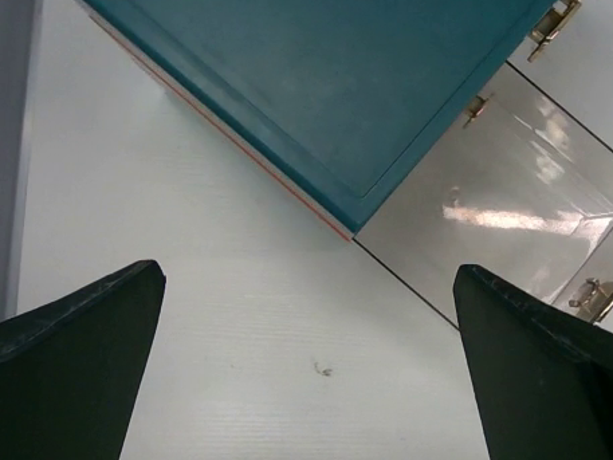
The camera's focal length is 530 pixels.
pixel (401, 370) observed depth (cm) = 46.6
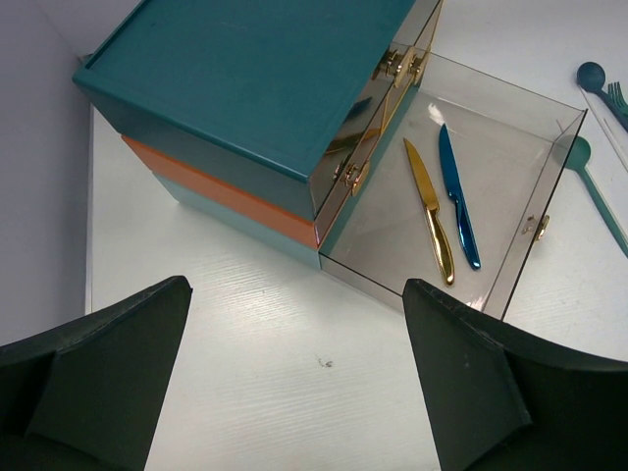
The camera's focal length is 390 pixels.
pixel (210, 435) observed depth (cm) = 43.0
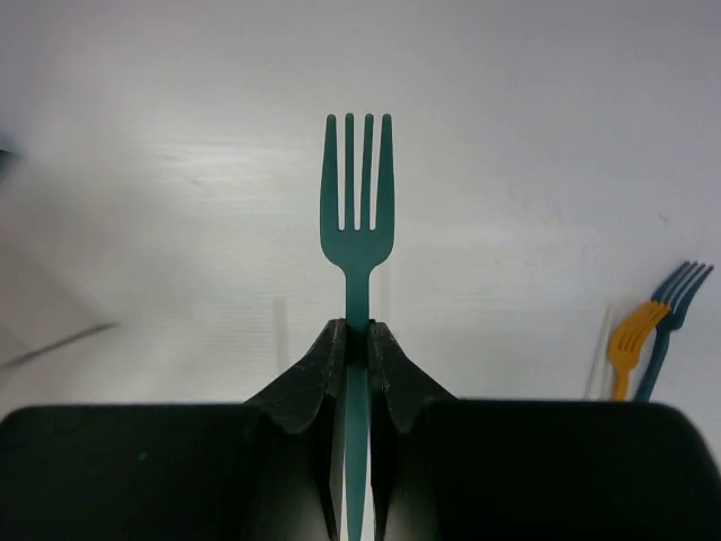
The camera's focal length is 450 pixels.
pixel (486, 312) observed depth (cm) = 30.0
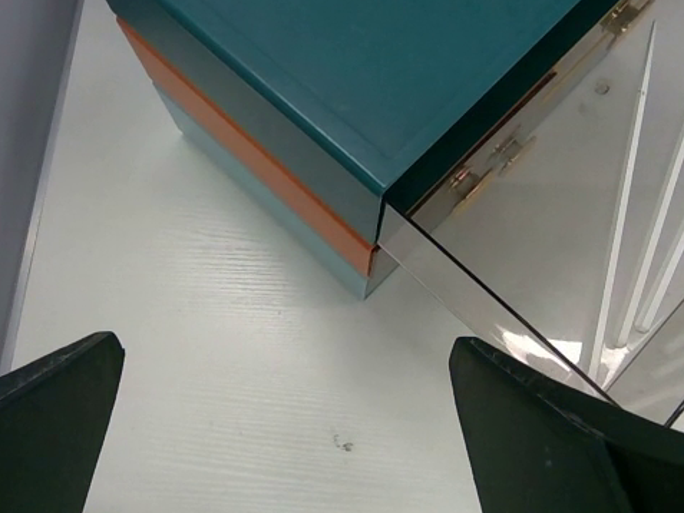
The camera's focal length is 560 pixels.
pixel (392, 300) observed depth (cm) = 46.0
